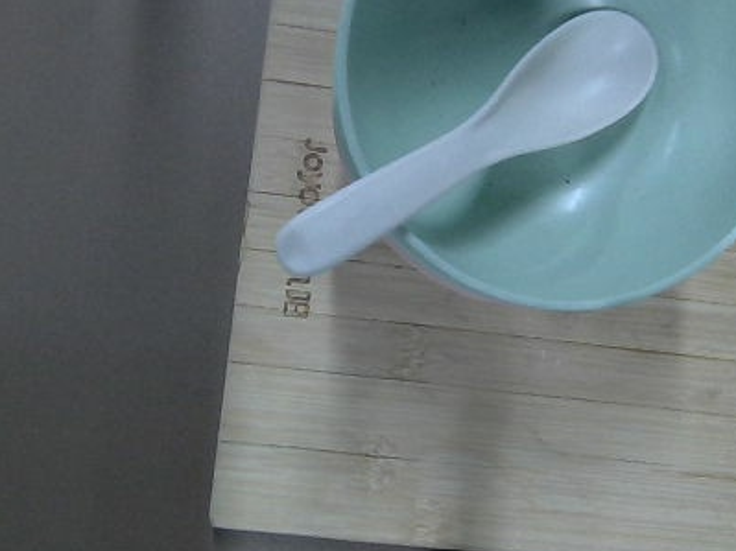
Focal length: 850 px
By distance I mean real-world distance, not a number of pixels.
Distance (pixel column 120, row 260, pixel column 598, row 349) ... 195 mm
distance from camera to pixel column 598, row 349 ... 340 mm
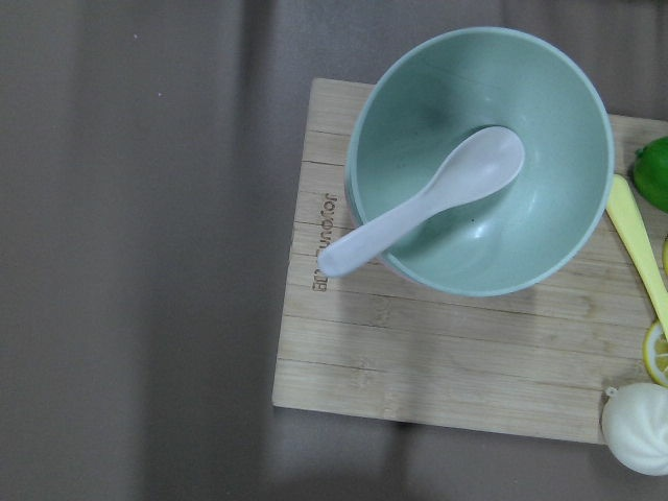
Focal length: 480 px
Distance (pixel column 12, row 339, pixel column 82, row 73) ... 204 mm
distance from camera to pixel column 47, row 135 ... 360 mm
